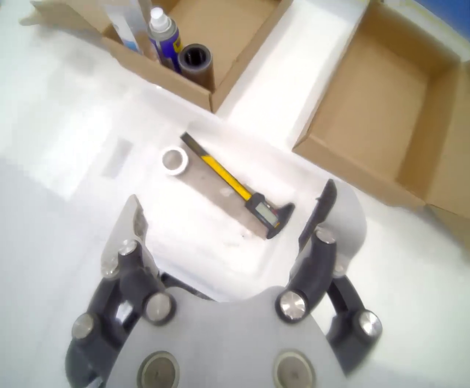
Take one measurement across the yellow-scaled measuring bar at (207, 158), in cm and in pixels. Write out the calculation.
Real span ≈ 15.9 cm
Endpoints: (182, 135), (249, 198)
Span in the image = √((249 − 182)² + (198 − 135)²) = 92 px
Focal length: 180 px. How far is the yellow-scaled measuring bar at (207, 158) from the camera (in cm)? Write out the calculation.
Depth = focal length × real span ÷ span in the image = 180 × 15.9 ÷ 92 = 31.1 cm
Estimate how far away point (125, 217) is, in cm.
9.9
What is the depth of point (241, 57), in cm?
27.6
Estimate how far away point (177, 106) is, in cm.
32.3
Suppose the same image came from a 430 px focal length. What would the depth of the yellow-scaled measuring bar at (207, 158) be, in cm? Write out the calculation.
Depth = focal length × real span ÷ span in the image = 430 × 15.9 ÷ 92 = 74.3 cm
